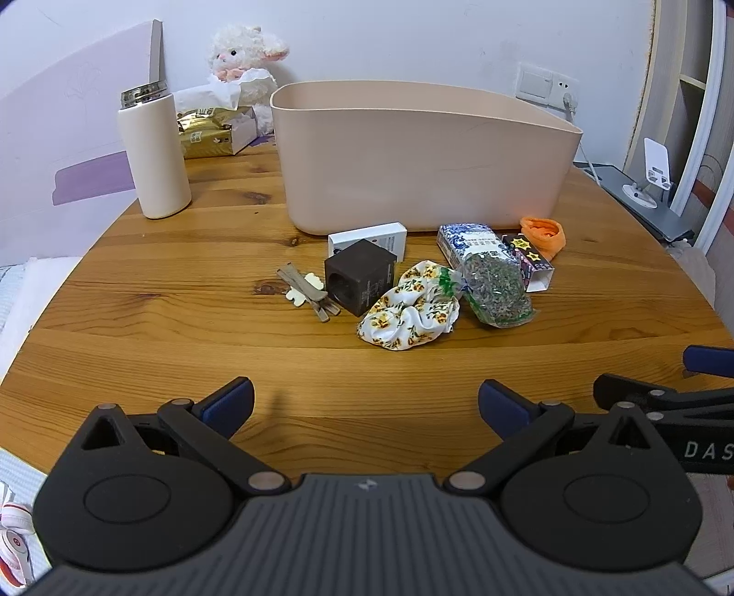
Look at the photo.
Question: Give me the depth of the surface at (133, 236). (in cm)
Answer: It's about 30 centimeters away.

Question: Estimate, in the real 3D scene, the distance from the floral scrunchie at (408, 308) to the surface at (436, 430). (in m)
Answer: Somewhere around 0.07 meters.

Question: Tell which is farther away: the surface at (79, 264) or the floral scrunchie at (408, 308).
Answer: My answer is the surface at (79, 264).

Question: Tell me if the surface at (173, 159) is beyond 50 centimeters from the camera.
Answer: No

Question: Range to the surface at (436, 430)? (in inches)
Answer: Its depth is about 7 inches.

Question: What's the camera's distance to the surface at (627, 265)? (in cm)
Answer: Its depth is about 30 centimeters.

